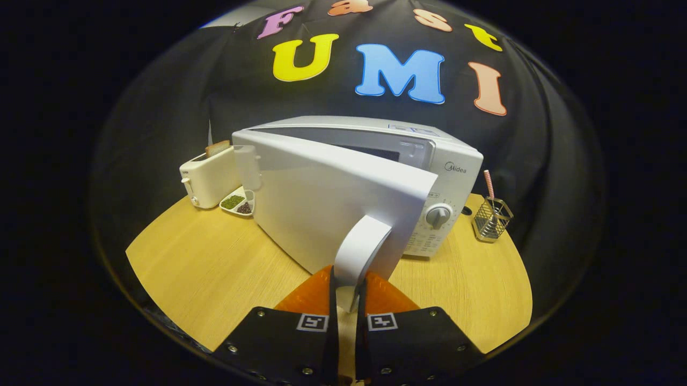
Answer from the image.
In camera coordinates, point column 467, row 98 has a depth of 0.43 metres.
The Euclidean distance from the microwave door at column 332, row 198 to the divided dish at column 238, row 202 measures 0.46 metres.
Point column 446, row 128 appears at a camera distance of 0.54 metres.
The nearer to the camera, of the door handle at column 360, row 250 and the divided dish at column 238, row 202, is the door handle.
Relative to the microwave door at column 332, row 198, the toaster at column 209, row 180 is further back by 0.27 metres.
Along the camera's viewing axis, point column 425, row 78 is 0.44 metres out.
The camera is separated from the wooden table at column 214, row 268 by 0.26 metres.
